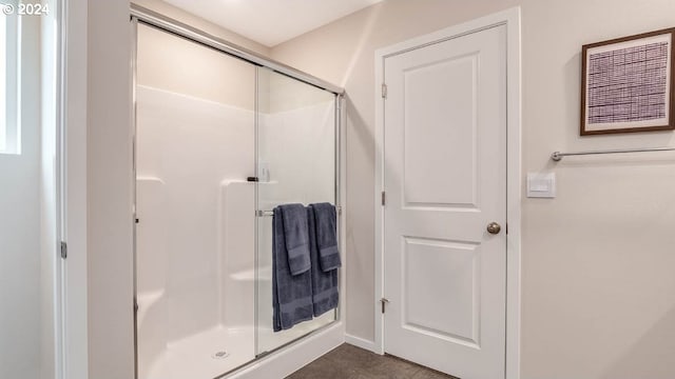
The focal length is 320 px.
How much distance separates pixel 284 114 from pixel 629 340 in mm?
2179

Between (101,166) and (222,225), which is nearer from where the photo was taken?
(101,166)

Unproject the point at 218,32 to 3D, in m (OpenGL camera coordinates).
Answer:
(-1.00, 1.33, -2.71)

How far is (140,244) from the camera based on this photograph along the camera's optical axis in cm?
210

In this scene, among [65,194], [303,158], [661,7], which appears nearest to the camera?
[65,194]

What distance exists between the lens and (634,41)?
4.84 feet

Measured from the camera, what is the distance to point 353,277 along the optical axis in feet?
7.98

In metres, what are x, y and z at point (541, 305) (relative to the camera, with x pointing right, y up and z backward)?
(1.08, -0.62, -1.70)

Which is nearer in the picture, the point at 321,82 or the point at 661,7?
the point at 661,7

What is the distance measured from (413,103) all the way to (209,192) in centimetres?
168

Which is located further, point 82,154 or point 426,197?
point 426,197

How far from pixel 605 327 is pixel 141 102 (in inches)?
117

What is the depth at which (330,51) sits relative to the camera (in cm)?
260

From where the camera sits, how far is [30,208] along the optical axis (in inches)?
54.3

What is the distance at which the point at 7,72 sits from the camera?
134 cm

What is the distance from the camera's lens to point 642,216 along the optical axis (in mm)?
1467

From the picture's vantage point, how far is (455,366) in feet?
6.49

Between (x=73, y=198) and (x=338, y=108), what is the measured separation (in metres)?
1.79

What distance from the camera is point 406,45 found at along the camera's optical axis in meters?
2.17

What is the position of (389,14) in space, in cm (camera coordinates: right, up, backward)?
(37, 124, -227)

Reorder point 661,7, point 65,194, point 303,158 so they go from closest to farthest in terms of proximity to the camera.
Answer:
point 65,194
point 661,7
point 303,158

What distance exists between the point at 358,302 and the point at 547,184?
4.86 ft

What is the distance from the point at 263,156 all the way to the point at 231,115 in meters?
0.92
